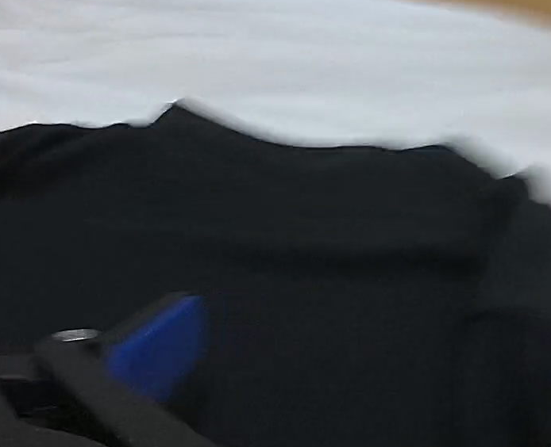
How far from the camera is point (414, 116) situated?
34.4 cm

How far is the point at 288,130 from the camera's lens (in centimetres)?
31.6

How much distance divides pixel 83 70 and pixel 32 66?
0.037 meters

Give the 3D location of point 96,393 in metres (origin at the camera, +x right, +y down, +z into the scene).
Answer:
(-0.028, 0.026, 0.085)

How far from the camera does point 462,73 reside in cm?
40.9

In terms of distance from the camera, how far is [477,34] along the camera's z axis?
1.562 ft

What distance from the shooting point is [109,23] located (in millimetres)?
419

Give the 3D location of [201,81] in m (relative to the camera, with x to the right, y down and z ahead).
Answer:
(-0.047, -0.086, 0.354)

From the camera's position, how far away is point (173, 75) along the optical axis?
1.174 feet

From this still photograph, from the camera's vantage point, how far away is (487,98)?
37.6 centimetres

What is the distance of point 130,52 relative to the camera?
0.380 meters

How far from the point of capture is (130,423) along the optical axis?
7.7cm

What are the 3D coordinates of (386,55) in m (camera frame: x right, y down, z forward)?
(0.079, -0.122, 0.412)
